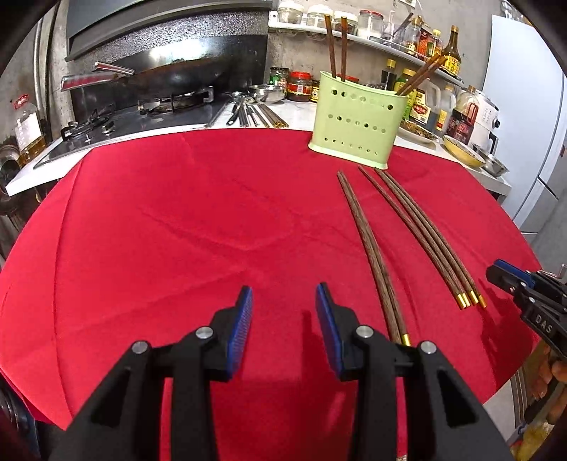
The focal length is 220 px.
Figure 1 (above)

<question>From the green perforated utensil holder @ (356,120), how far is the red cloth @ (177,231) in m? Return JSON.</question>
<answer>{"estimate_m": 0.293}</answer>
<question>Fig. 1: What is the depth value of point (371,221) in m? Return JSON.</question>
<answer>{"estimate_m": 0.231}</answer>
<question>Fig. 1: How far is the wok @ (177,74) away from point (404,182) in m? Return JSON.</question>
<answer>{"estimate_m": 0.541}</answer>
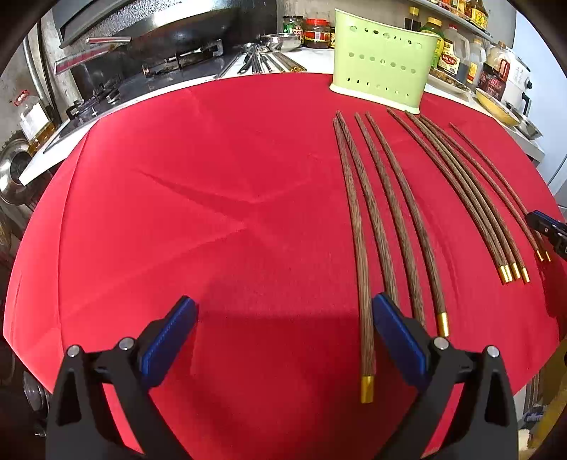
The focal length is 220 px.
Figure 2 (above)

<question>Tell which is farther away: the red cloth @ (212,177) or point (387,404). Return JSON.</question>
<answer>{"estimate": "red cloth @ (212,177)"}</answer>
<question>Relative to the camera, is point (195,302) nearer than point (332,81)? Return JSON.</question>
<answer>{"estimate": true}</answer>
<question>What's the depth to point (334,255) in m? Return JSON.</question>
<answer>{"estimate_m": 0.133}</answer>
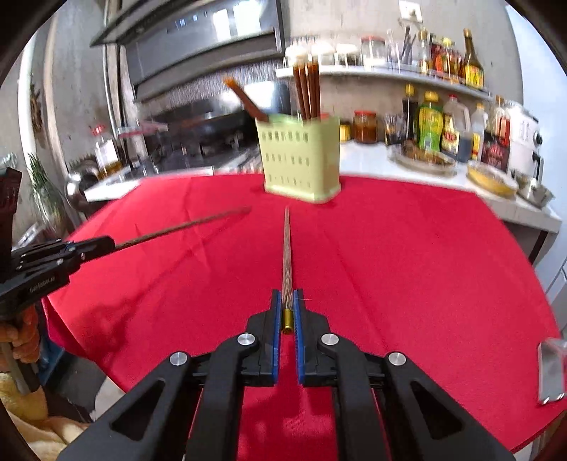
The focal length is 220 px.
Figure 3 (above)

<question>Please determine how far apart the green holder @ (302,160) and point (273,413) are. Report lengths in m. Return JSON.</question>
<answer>{"estimate_m": 0.340}</answer>
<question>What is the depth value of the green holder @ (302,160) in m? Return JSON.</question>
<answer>{"estimate_m": 0.341}</answer>
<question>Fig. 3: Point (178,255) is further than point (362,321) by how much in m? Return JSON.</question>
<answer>{"estimate_m": 0.100}</answer>
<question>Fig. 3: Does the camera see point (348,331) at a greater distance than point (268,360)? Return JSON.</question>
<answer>{"estimate": true}</answer>
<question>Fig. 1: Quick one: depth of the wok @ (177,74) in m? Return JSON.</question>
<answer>{"estimate_m": 0.366}</answer>
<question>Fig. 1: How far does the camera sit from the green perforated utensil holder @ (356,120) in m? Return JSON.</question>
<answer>{"estimate_m": 0.289}</answer>
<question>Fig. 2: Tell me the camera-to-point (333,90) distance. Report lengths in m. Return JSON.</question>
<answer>{"estimate_m": 0.264}</answer>
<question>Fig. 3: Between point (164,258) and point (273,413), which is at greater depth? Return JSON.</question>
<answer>{"estimate": "point (164,258)"}</answer>
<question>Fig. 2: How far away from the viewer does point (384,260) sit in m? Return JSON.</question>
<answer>{"estimate_m": 0.128}</answer>
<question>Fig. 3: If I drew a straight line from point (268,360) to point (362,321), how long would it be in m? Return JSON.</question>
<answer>{"estimate_m": 0.133}</answer>
